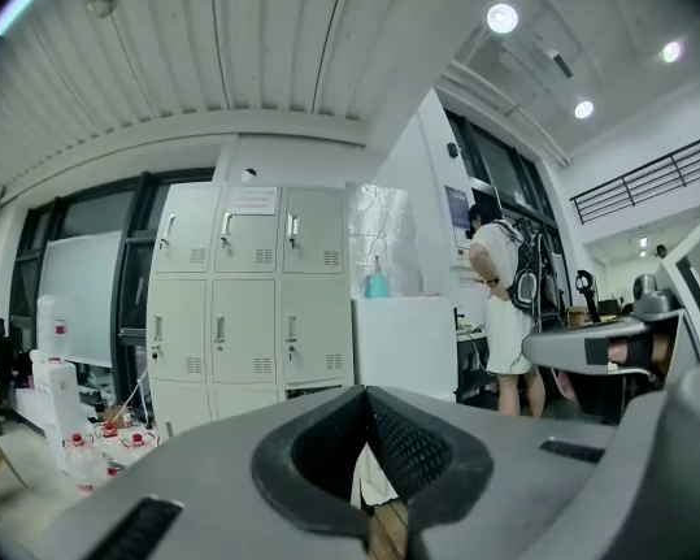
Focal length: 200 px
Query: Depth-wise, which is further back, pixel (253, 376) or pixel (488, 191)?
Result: Pixel (488, 191).
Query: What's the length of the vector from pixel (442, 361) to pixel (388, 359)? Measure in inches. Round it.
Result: 11in.
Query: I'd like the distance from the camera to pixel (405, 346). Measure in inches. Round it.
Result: 32in.
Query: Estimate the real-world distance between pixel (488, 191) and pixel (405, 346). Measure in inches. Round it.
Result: 111in.
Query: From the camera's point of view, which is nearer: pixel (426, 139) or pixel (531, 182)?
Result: Pixel (426, 139).
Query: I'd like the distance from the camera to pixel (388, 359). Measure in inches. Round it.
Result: 31in.
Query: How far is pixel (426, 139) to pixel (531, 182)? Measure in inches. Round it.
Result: 133in.
